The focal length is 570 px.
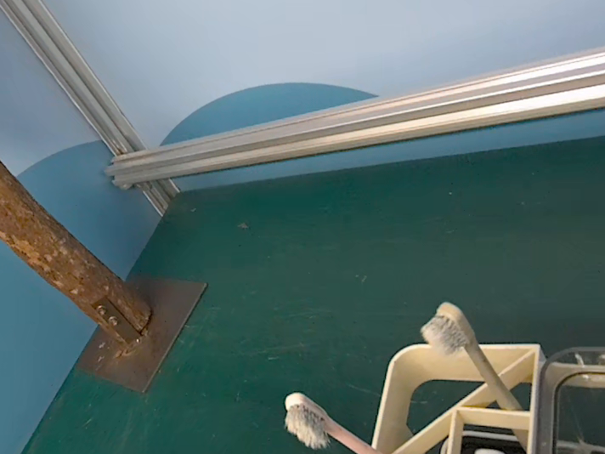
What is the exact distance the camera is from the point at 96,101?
2.488 ft

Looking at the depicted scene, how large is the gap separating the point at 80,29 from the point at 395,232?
44.6cm

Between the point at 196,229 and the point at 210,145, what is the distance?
0.111m

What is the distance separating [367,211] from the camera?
64.9 cm

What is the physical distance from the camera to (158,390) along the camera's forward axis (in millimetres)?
590

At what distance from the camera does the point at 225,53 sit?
0.663 metres

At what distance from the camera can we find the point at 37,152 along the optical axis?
0.708 m

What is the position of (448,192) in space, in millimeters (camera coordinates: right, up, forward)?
(126, 28, 619)

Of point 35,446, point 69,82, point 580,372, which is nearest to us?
point 580,372

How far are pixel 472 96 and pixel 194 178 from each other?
15.12 inches

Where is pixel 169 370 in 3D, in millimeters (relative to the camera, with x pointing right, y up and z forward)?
(-144, -145, 606)

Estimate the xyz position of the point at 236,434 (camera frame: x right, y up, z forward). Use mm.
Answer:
(-59, -175, 512)

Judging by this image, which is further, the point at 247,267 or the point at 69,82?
the point at 69,82

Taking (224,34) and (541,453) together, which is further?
(224,34)

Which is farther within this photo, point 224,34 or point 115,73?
point 115,73

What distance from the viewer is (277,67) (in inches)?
25.80

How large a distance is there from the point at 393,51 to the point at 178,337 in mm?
343

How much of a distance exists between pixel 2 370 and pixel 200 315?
25.5 cm

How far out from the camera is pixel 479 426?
1.121 ft

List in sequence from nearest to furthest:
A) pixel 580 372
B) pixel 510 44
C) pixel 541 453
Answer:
pixel 541 453 → pixel 580 372 → pixel 510 44

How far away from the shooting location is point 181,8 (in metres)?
0.639

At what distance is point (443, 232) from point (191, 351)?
265 mm

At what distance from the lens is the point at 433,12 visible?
0.568 meters
